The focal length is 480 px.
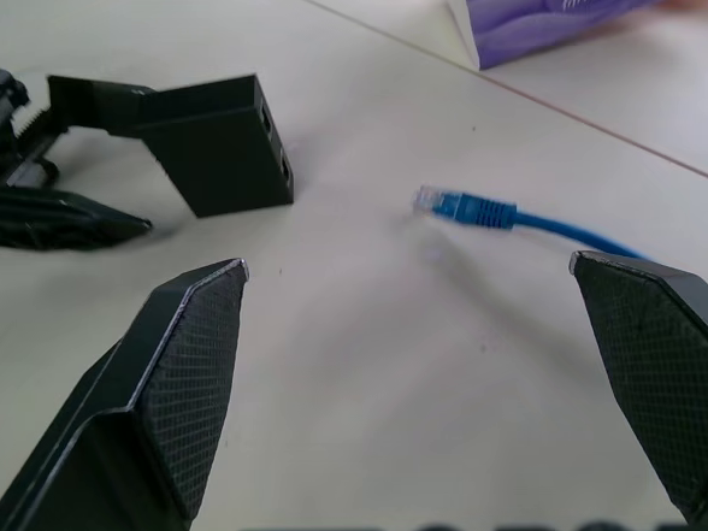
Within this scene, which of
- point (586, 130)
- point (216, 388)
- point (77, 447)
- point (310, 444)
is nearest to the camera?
point (77, 447)

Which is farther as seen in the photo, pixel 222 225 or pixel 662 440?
pixel 222 225

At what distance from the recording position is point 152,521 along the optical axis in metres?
0.066

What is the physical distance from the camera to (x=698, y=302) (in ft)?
0.227

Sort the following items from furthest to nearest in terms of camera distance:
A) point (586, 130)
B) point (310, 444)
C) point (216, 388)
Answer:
point (586, 130) > point (310, 444) > point (216, 388)

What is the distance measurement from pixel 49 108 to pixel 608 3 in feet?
0.942

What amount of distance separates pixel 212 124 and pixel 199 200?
0.042 m

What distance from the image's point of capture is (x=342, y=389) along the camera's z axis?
162mm

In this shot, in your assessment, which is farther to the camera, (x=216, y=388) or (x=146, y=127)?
(x=146, y=127)

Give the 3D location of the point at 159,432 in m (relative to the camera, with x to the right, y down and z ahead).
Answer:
(-0.025, 0.022, 0.062)

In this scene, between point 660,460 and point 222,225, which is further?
point 222,225

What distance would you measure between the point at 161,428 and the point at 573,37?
0.930ft

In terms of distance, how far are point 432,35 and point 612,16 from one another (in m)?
0.098

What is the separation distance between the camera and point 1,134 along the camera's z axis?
0.214 metres

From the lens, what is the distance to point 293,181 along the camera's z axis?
8.89 inches

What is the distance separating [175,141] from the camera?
0.618 feet

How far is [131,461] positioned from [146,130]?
15.4cm

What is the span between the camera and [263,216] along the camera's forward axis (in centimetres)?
22.1

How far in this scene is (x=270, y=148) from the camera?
19.5cm

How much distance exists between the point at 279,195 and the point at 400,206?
0.055 meters

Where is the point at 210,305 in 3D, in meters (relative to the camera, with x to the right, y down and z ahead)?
(-0.025, 0.007, 0.082)

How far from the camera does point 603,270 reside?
92 mm

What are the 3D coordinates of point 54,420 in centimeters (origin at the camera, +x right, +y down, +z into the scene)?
(-3.7, 1.9, 5.8)
